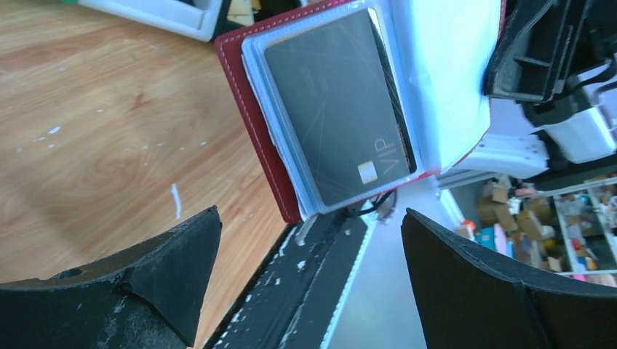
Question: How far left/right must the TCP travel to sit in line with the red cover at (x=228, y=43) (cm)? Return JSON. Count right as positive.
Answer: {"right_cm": -3.8}

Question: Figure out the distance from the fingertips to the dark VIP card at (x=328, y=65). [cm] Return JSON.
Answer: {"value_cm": 6.9}

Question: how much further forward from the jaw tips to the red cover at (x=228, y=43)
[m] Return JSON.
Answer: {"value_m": 0.057}

